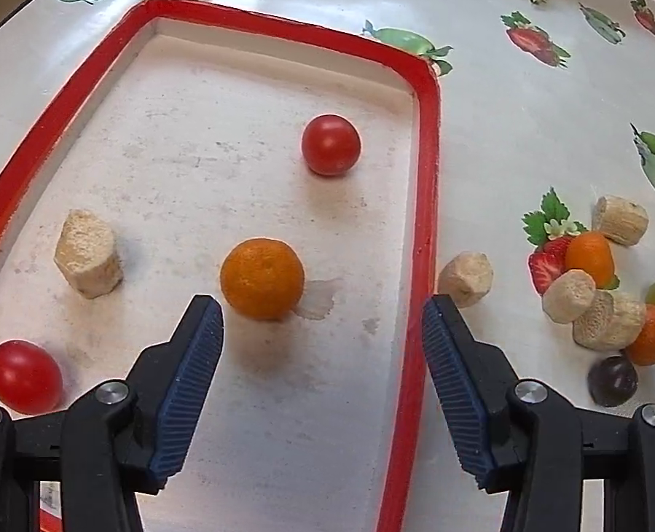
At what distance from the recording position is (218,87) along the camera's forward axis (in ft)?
0.842

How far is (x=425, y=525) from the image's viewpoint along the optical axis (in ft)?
0.558

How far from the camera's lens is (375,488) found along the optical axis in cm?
17.4

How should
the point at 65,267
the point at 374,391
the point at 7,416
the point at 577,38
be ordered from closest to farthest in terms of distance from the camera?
the point at 7,416, the point at 65,267, the point at 374,391, the point at 577,38

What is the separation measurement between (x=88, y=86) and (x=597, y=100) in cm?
41.5

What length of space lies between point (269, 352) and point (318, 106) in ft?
0.509

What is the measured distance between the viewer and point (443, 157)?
26.6 centimetres

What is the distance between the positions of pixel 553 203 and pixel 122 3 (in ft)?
1.171

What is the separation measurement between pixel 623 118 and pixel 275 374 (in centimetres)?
38.1

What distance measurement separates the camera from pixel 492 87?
0.313m

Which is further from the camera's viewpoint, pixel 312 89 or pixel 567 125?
pixel 567 125

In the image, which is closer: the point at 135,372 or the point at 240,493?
the point at 135,372

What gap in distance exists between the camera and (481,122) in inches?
11.41

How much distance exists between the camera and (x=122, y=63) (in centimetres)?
24.6

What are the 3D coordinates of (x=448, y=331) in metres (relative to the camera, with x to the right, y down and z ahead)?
(0.028, 0.016, 0.103)

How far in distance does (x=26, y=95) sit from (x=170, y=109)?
0.104 metres

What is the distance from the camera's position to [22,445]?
0.068 m

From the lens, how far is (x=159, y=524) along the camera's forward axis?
15.0 cm

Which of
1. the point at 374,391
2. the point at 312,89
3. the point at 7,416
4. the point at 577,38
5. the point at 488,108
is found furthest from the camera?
the point at 577,38

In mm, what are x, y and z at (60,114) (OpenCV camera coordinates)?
(-145, -76, 201)

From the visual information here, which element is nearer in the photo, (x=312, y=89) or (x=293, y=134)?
(x=293, y=134)

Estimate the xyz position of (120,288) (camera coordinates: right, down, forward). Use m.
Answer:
(-0.094, 0.013, 0.190)

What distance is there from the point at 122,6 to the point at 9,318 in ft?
0.842
